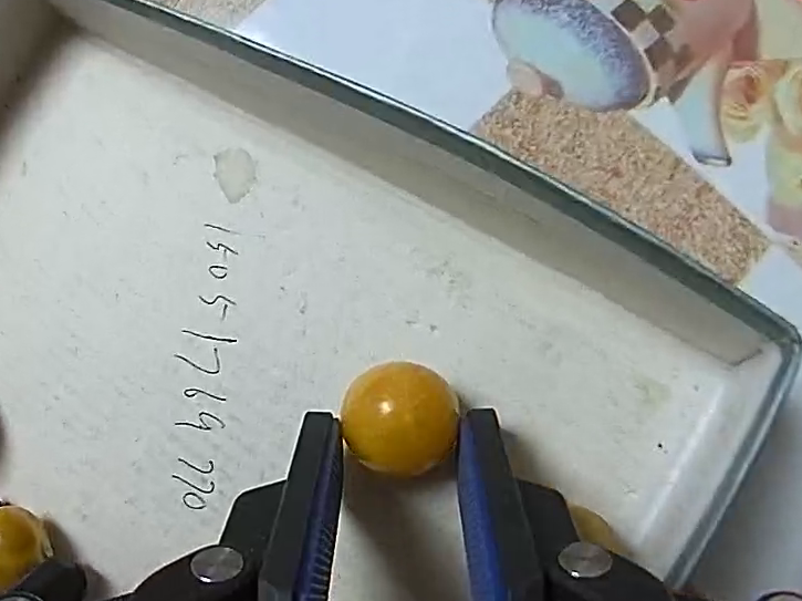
The golden yellow fruit at (402,414) is roughly 2.1 cm across.
Between the shallow white tray and the golden yellow fruit at (402,414), the object deeper in the scene is the shallow white tray.
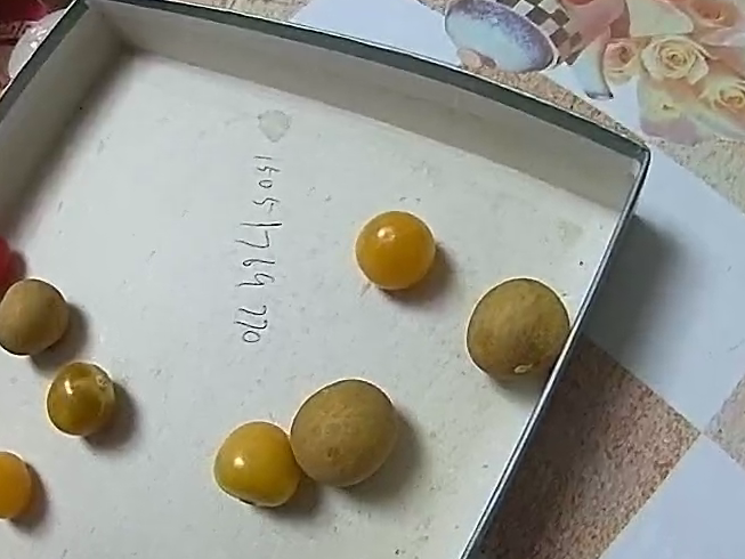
Between the golden yellow fruit at (252,467) and the shallow white tray, the object deeper in the scene is the shallow white tray.
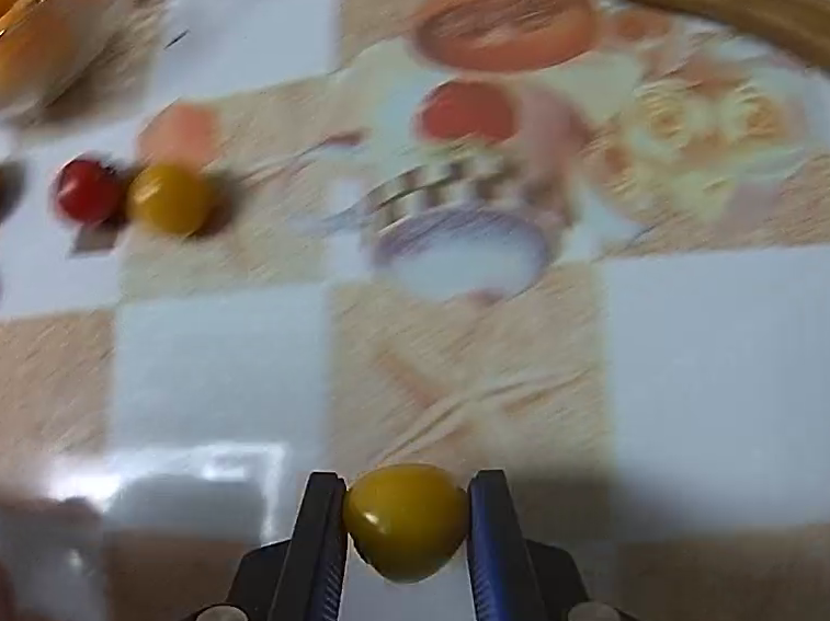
Between the golden yellow fruit at (166,197) and the small yellow fruit at (404,514), the object deeper in the scene is the golden yellow fruit.
